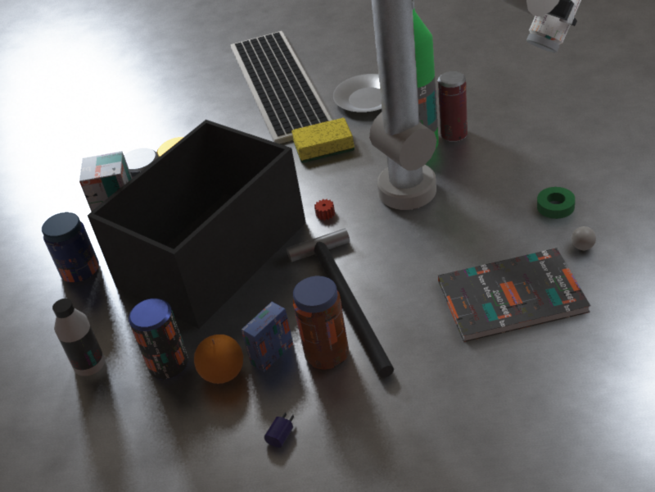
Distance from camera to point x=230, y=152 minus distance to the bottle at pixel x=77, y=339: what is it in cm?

Around 26 cm

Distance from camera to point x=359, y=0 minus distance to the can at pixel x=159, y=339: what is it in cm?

Around 91 cm

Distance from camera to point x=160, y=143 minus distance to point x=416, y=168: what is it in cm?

Around 31 cm

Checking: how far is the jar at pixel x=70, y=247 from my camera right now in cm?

Around 156 cm

